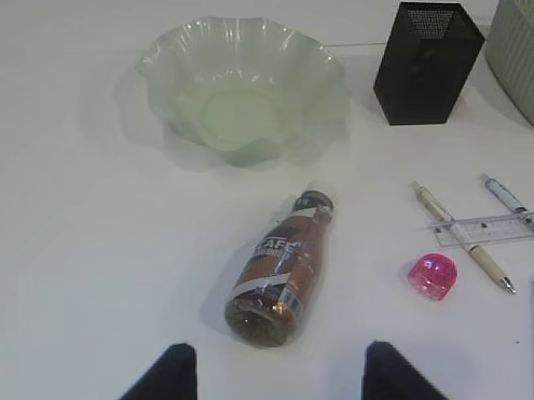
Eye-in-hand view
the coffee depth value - 401 millimeters
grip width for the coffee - 57 millimeters
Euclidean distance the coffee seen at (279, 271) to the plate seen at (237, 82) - 305 millimeters
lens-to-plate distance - 620 millimeters
